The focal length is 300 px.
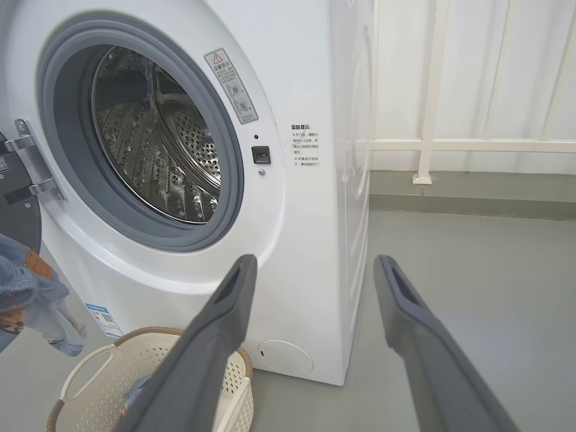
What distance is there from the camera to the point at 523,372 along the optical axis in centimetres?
51.2

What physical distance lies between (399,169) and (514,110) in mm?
425

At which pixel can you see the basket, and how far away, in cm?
[102,359], 52.1 cm

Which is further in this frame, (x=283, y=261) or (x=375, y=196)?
(x=375, y=196)

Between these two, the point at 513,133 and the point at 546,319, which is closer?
the point at 546,319

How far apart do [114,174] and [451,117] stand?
103.6 cm

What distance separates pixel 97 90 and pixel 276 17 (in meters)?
0.376

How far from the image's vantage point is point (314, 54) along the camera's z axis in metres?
0.267

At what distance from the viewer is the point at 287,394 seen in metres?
0.546

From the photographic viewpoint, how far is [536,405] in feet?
1.508

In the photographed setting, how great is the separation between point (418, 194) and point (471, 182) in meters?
0.234

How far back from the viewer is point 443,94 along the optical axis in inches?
38.66

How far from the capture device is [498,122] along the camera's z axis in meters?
0.958

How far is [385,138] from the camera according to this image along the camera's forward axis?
108.4cm

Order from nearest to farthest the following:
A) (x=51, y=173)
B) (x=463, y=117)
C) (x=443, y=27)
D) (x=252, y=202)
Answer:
(x=252, y=202) < (x=51, y=173) < (x=443, y=27) < (x=463, y=117)

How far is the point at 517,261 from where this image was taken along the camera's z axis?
0.772 meters

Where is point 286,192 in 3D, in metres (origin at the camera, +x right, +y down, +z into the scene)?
(-0.002, -0.028, 0.352)

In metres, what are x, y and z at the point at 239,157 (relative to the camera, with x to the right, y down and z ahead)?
(-0.059, -0.072, 0.370)
